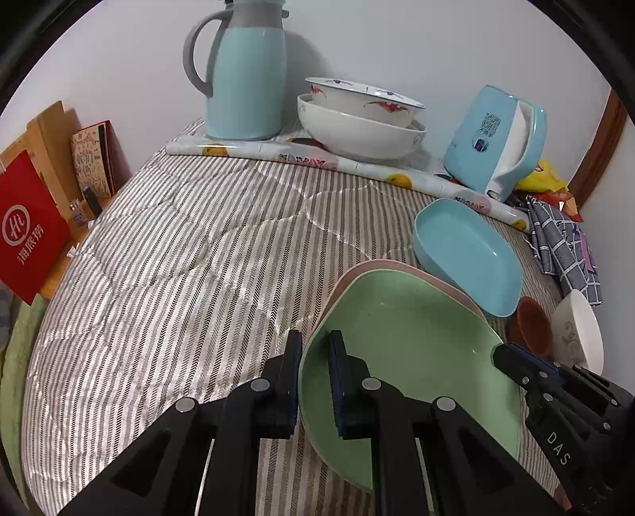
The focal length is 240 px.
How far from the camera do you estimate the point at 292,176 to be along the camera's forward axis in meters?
0.28

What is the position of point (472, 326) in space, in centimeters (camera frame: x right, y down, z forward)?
(11.8, 3.8, 15.0)

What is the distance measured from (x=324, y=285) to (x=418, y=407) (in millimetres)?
134

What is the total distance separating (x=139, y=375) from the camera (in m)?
0.13

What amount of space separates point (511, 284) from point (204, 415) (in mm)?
298

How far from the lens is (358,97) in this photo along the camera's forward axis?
227mm

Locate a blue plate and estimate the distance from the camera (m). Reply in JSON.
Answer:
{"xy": [468, 254], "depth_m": 0.241}

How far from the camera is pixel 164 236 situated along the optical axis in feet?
0.66

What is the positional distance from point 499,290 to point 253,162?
33.9cm

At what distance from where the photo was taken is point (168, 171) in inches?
10.27

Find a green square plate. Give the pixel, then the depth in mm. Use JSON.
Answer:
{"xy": [409, 349], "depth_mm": 150}

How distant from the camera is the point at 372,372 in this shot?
13.9 cm

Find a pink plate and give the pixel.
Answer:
[374,264]

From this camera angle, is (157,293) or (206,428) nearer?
(206,428)

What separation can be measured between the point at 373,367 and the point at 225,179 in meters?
0.25

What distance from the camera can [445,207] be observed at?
258 mm

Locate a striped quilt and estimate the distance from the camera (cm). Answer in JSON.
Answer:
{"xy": [179, 258], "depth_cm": 19.1}

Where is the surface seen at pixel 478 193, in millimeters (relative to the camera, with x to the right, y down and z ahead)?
(249, -124, 292)

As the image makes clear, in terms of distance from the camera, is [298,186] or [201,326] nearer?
[201,326]

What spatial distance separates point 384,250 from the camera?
0.750ft

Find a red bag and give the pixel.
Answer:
[28, 226]

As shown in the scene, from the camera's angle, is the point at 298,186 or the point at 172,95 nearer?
the point at 298,186
